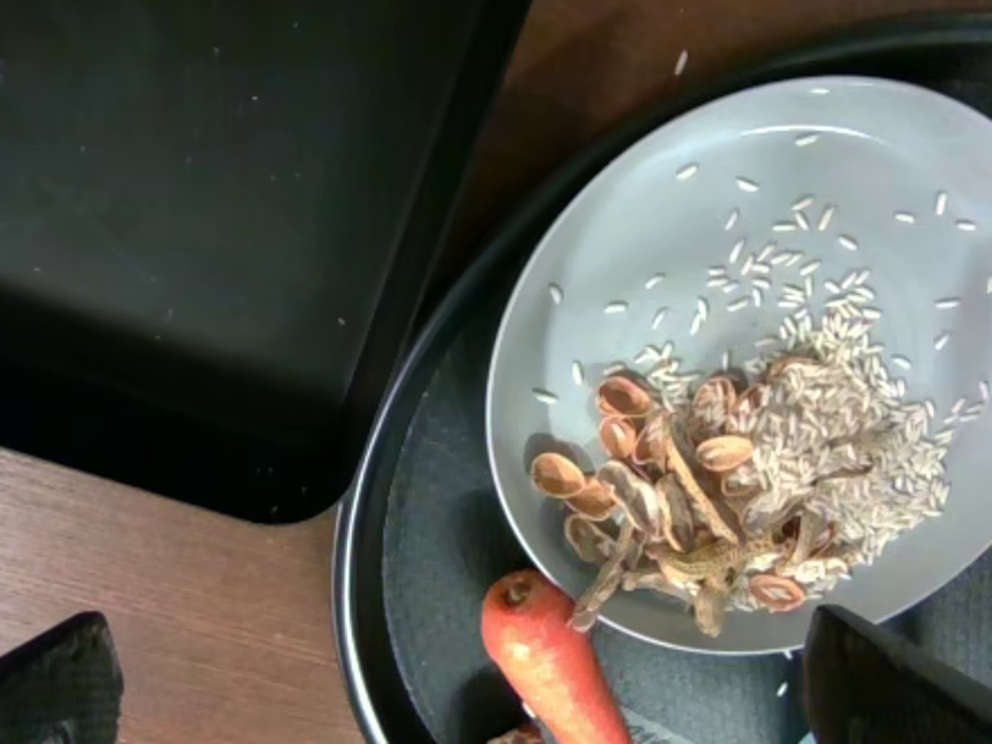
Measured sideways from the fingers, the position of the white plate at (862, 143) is 117 mm right.
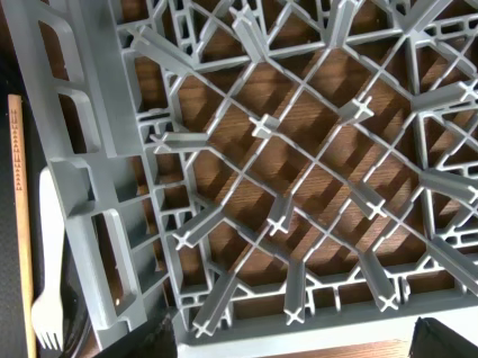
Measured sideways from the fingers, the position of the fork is 209 mm left.
